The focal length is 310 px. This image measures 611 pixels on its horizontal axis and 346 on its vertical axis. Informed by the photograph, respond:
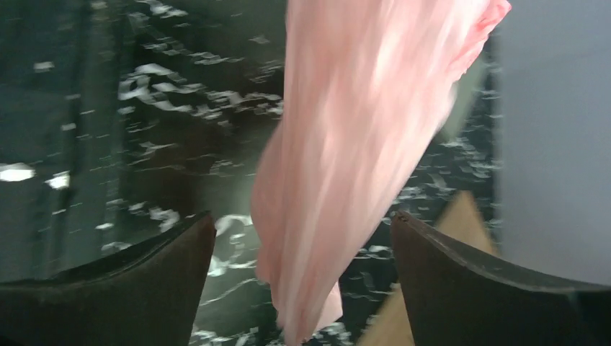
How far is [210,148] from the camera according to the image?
329 mm

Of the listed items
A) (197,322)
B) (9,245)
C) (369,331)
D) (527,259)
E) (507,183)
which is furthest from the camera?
(507,183)

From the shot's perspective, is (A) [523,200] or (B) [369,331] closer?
(B) [369,331]

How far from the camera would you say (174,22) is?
0.315 metres

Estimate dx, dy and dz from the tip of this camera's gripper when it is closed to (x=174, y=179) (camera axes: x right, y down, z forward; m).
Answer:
(-0.128, -0.015, 0.158)

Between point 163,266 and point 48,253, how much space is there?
9.16 inches

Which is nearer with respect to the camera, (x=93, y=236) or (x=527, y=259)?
(x=93, y=236)

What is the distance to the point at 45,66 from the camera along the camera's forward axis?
0.847 ft

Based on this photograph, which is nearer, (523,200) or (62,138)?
(62,138)

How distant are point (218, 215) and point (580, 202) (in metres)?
0.621

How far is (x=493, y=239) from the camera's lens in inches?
25.56

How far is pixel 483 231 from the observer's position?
60.2cm

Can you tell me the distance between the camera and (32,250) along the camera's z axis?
0.247 meters

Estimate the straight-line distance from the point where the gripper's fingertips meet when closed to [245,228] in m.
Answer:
0.210

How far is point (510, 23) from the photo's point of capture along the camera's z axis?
26.51 inches

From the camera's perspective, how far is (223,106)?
339 mm

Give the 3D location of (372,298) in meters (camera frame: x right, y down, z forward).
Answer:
(0.095, 0.176, 0.446)

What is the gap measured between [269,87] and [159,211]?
18.5cm

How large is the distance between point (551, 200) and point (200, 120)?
63.9 centimetres

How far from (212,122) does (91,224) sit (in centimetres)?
14.6

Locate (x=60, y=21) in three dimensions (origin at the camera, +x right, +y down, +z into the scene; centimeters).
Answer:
(-21.1, -13.2, 26.5)

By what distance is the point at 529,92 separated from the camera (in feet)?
2.075

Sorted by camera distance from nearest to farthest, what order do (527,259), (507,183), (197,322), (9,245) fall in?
(9,245), (197,322), (527,259), (507,183)

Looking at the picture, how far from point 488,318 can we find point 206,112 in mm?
313

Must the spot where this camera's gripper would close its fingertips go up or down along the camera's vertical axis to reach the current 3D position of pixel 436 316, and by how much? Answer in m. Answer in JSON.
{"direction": "down", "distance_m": 0.025}

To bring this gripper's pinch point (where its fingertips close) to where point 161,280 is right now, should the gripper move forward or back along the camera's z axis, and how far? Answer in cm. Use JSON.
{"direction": "back", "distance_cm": 5.6}

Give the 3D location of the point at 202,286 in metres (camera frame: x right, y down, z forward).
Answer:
(-0.043, 0.046, 0.130)
